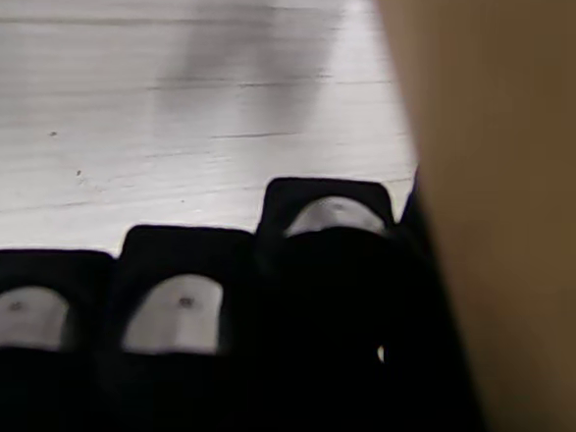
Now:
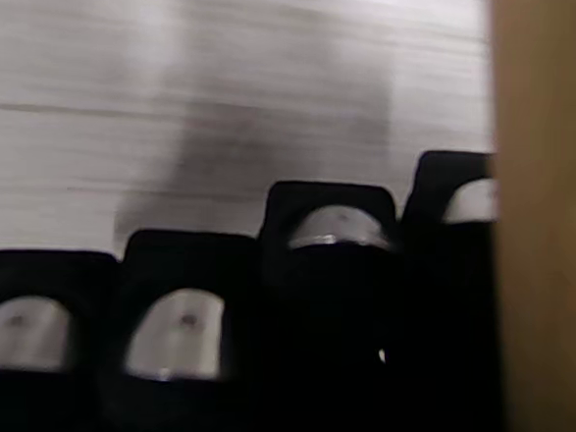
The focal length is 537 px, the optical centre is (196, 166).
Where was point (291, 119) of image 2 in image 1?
[322, 17]
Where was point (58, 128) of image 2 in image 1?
[140, 38]
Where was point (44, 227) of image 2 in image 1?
[121, 123]
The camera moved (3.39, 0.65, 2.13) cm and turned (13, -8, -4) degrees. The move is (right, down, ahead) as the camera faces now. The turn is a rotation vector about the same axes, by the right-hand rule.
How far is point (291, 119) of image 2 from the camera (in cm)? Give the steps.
Match in image 1: (322, 17)
Lens distortion: small
Without the rotation = (322, 17) rotated by (-13, 8, 4) degrees = (405, 151)
Shift in x = 405 - 291 = 114 px
Pixels from centre = 405 - 196 = 209 px
Depth = (focal length · move right - pixels from centre · move ahead) / shift = (537 · 3.39 - 209 · 2.13) / 114 = (1820.43 - 445.17) / 114 = 1375.26 / 114 = 12.1 cm
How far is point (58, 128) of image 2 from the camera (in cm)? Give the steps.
Match in image 1: (140, 38)
Lens distortion: small
Without the rotation = (140, 38) rotated by (-13, 8, 4) degrees = (221, 162)
Shift in x = 221 - 58 = 163 px
Pixels from centre = 221 - 196 = 25 px
Depth = (focal length · move right - pixels from centre · move ahead) / shift = (537 · 3.39 - 25 · 2.13) / 163 = (1820.43 - 53.25) / 163 = 1767.18 / 163 = 10.8 cm
